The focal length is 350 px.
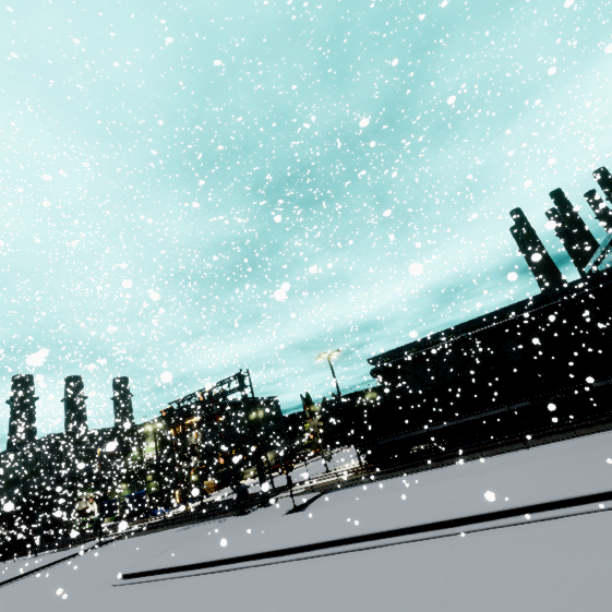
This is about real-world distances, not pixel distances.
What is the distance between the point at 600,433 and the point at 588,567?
12.8 metres

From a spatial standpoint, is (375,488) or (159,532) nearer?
(375,488)

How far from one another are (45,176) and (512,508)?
13734mm

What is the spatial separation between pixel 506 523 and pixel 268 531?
9581mm

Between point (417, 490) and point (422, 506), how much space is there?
9.27 ft

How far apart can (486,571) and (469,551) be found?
1124 millimetres

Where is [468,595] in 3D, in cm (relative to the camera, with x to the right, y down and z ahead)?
(285, 511, 597)

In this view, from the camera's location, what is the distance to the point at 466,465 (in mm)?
17089

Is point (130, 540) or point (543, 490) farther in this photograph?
point (130, 540)

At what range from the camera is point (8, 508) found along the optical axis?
10.8ft

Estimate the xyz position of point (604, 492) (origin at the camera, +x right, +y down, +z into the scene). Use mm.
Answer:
(7050, 4445, 8132)

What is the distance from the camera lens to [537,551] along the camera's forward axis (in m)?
6.82

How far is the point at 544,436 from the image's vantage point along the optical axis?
17222 mm

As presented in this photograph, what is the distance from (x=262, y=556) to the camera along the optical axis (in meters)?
11.4

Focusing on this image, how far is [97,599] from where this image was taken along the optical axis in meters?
12.6

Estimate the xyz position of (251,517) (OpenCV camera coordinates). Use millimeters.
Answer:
(-3058, 11897, 19049)

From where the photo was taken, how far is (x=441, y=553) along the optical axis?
7.98 m

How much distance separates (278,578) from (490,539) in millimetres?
5632

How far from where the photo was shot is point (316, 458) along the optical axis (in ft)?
203

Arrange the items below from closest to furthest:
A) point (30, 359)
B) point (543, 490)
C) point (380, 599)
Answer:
point (30, 359) → point (380, 599) → point (543, 490)

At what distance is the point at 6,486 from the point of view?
57.3 meters

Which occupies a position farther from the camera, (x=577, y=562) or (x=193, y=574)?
(x=193, y=574)

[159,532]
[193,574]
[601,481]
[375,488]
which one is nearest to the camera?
[601,481]
